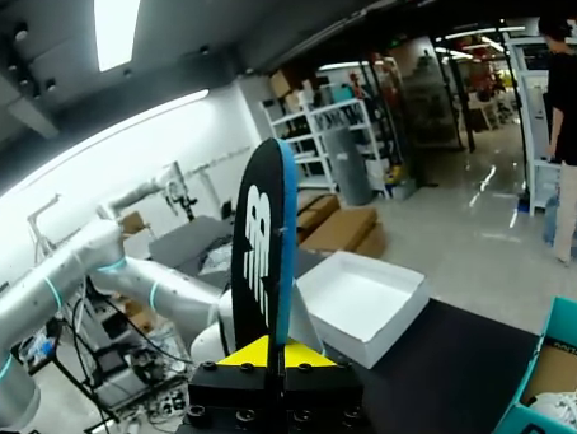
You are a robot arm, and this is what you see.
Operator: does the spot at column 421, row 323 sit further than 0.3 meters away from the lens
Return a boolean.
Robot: true
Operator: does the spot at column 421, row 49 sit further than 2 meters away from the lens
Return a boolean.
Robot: true
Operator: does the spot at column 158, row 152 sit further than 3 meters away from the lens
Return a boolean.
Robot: true
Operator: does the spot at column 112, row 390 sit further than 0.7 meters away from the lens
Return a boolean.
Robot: true
